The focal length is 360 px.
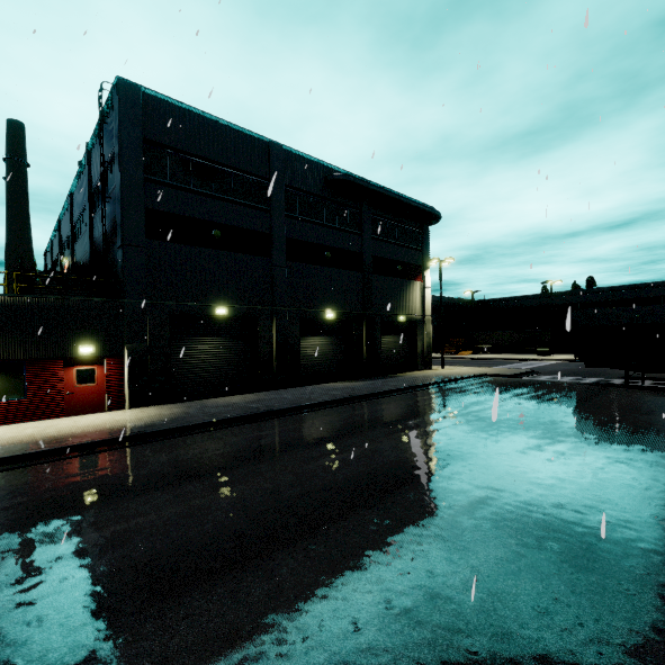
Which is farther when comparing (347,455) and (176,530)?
(347,455)

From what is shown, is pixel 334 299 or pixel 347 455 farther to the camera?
pixel 334 299

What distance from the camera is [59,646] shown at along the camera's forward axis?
3638 mm

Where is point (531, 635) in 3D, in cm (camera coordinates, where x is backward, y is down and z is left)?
(-372, 318, -209)

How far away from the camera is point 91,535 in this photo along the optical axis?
19.2ft

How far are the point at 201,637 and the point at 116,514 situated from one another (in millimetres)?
3847

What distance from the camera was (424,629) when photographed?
3809 mm

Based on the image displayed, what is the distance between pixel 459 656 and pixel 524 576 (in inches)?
67.8

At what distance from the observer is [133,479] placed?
27.0 feet

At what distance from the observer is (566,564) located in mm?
4893

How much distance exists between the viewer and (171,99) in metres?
17.9

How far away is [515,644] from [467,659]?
1.91 ft

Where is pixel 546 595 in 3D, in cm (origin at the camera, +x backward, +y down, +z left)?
(-430, 318, -258)

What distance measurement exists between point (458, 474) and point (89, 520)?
24.7ft

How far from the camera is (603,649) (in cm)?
354

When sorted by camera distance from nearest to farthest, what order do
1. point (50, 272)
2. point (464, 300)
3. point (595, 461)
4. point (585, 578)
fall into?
1. point (585, 578)
2. point (595, 461)
3. point (50, 272)
4. point (464, 300)

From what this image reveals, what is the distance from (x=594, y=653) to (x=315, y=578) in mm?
3037

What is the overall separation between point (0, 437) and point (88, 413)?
3.77 meters

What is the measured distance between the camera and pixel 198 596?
171 inches

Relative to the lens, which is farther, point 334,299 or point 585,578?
point 334,299

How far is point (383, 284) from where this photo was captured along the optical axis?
2880 cm

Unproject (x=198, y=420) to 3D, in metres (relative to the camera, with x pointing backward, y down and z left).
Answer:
(-13.39, 3.32, 5.06)

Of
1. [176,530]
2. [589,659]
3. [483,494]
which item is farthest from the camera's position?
[483,494]
